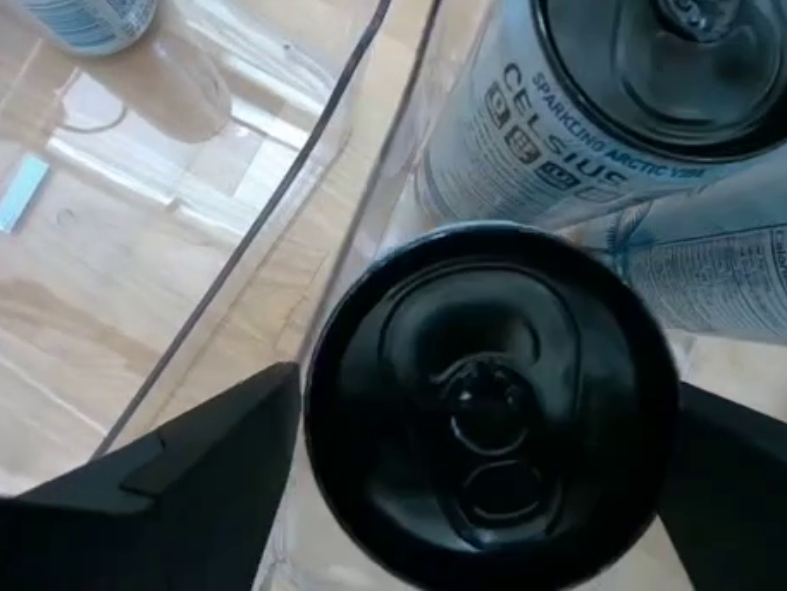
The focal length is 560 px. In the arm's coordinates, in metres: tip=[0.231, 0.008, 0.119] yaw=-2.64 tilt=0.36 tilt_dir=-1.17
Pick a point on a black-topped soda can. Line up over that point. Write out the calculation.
Black-topped soda can: pixel (493, 400)
Spot straight below the gripper: (465, 378)
Gap right in the picture ≈ 0.002 m
Gap up in the picture ≈ -0.001 m
Picture right, in the arm's axes = (cos(yaw), sin(yaw)) = (cos(-2.64), sin(-2.64)) = (-0.877, -0.481)
Picture up, in the arm's axes = (-sin(yaw), cos(yaw)) = (0.481, -0.877)
Move = gap right × picture right + gap up × picture up = 0.002 × (-0.877, -0.481) + (-0.001) × (0.481, -0.877) = (-0.002, 0.000) m
New position = tip + move = (0.231, 0.008) + (-0.002, 0.000) = (0.229, 0.008) m
Distance to move = √((-0.002)² + 0.000²) = 0.002 m
Lined up already (within 0.02 m)? 0.002 < 0.02, so yes
